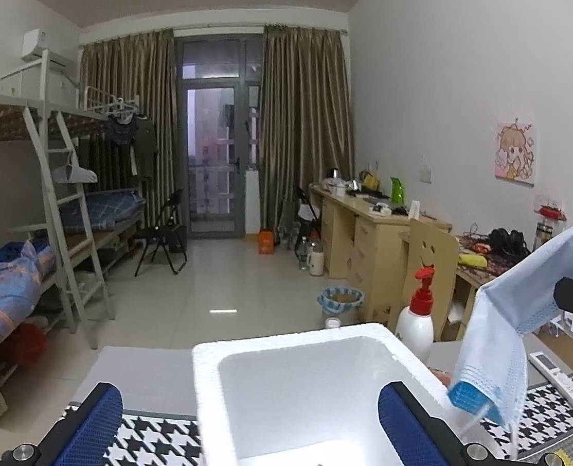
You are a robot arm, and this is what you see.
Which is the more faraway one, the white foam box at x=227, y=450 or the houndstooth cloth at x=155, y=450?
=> The houndstooth cloth, I'd say.
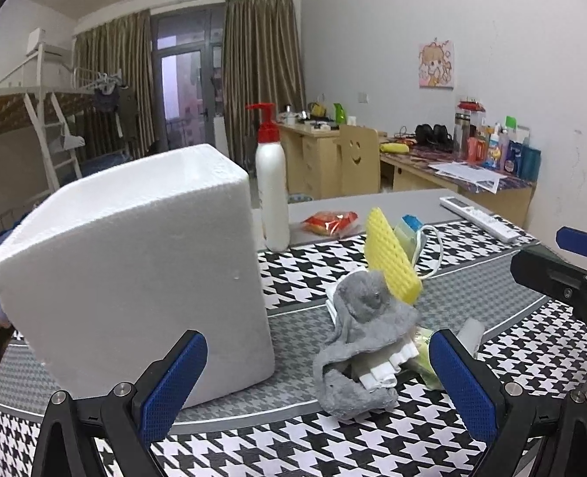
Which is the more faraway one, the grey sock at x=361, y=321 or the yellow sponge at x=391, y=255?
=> The yellow sponge, I'd say.
